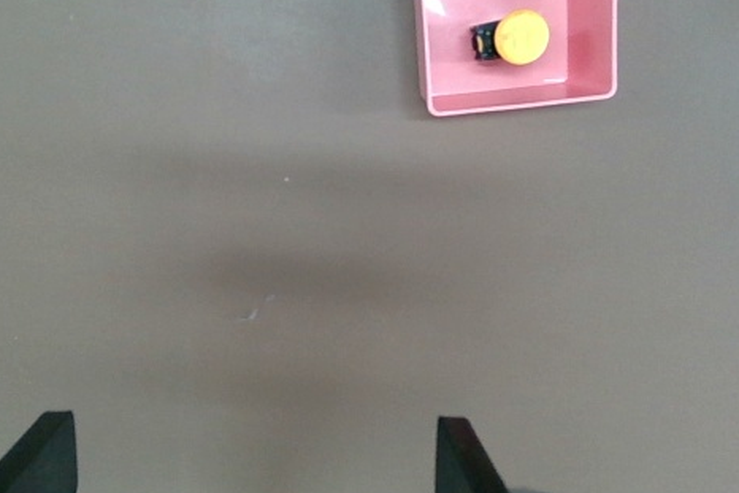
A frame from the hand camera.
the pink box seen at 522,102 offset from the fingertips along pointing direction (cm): 32.9
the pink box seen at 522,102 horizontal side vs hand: right
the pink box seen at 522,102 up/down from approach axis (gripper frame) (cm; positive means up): 10.6
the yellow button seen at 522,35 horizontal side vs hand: right
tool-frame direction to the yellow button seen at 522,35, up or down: up
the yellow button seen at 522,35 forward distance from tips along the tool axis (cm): 30.0
